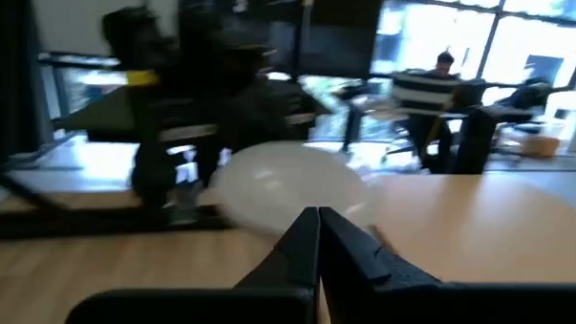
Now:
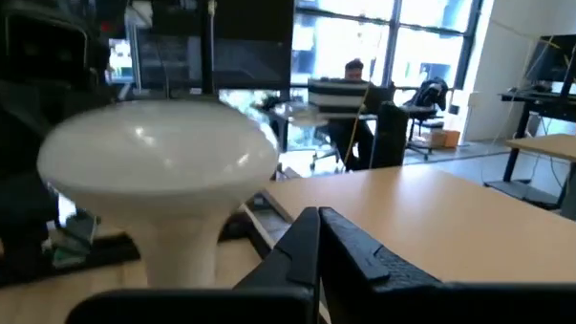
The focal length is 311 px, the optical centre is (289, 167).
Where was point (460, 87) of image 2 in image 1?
[572, 87]
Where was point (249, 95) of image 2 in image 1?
[328, 81]
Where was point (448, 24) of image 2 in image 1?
[572, 11]
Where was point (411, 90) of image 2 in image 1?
[509, 88]
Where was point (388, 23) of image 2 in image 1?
[491, 10]
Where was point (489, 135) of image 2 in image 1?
out of view
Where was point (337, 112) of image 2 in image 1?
[420, 108]
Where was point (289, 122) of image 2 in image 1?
[367, 114]
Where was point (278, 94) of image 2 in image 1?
[358, 83]
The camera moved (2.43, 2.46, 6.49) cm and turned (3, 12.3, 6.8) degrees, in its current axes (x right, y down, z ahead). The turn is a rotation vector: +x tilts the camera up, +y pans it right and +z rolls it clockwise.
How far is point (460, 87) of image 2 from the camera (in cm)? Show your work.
In image 1: (572, 87)
Lens distortion: small
Without the rotation = (572, 87) rotated by (-3, -12.3, -6.8) degrees = (458, 90)
Shift in y = 90 - 87 = 3 px, too small to triangulate
Depth by eye ≈ 394.7 cm
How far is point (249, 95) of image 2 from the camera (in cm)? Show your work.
In image 1: (328, 81)
Lens distortion: small
Without the rotation = (328, 81) rotated by (-3, -12.3, -6.8) degrees = (252, 98)
Shift in x = 252 - 249 = 3 px, too small to triangulate
Depth by eye ≈ 311.6 cm
